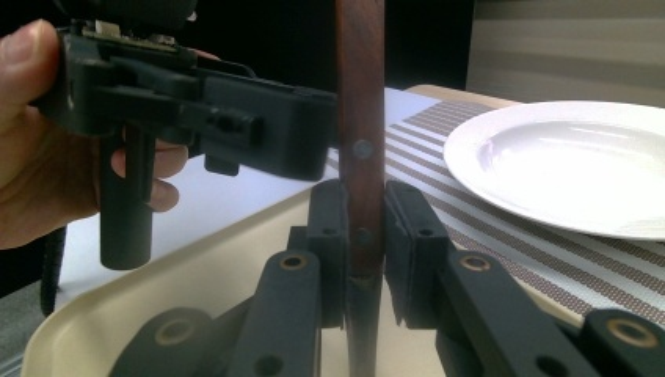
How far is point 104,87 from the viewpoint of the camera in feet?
0.300

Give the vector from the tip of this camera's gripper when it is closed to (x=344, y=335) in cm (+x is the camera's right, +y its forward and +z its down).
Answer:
(-0.1, 9.0, 8.1)

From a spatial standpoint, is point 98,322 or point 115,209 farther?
point 98,322

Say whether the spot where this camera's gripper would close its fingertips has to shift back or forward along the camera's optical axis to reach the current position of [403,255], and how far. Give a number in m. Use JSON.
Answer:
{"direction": "back", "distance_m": 0.036}

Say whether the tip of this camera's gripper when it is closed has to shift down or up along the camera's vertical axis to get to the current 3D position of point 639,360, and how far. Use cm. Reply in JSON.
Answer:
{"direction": "down", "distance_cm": 1.8}

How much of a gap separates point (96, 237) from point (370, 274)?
35.2cm

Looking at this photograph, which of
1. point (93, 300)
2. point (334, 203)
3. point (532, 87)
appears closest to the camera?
point (334, 203)

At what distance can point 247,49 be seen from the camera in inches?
29.00

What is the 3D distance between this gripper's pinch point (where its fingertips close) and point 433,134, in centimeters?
32.6

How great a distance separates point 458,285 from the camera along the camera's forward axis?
0.064m

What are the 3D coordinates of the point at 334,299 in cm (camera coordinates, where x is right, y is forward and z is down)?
(0.1, 7.7, 2.5)

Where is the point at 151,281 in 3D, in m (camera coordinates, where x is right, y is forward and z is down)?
(-0.141, 0.265, 0.073)

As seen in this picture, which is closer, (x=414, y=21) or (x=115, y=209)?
(x=115, y=209)

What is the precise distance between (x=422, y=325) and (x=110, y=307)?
26.0 centimetres

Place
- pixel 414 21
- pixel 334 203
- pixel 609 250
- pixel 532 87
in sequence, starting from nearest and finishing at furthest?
pixel 334 203
pixel 609 250
pixel 414 21
pixel 532 87

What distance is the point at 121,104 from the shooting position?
0.095 m

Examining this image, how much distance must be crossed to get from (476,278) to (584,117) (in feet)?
1.156

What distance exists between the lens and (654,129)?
287mm

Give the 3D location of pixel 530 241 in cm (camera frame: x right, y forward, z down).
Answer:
(14.3, 24.4, 3.8)

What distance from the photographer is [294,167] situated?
3.69 inches

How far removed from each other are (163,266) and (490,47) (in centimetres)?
154.1

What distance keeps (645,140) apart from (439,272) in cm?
32.9

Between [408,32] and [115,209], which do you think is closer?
[115,209]

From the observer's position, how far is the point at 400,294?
7.9 cm

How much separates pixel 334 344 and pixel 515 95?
152.2 centimetres

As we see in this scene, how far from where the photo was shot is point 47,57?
113 mm

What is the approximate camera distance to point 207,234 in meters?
0.290
